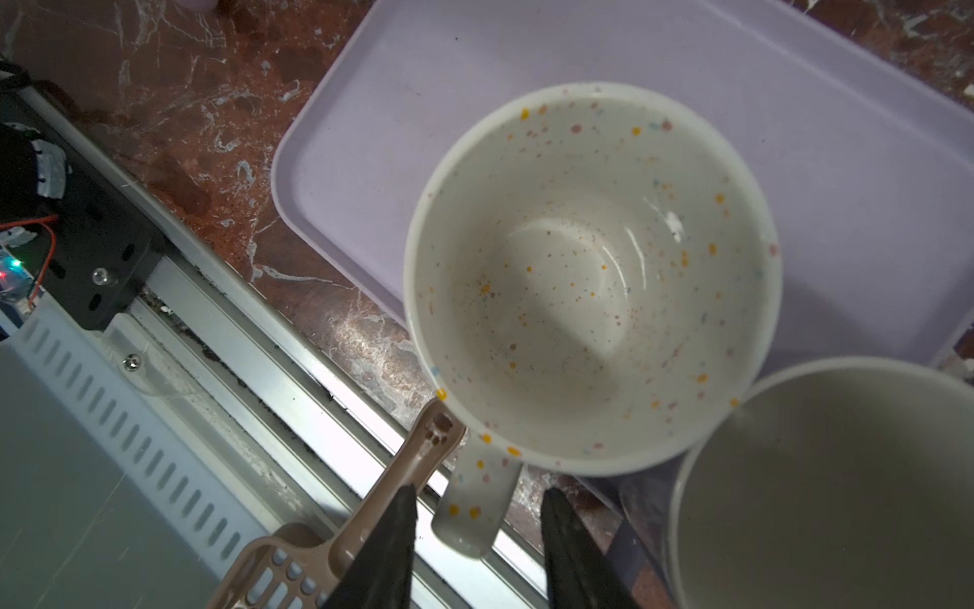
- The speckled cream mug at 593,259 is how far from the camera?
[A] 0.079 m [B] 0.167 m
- B
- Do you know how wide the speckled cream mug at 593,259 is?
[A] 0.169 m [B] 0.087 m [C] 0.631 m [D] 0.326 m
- B
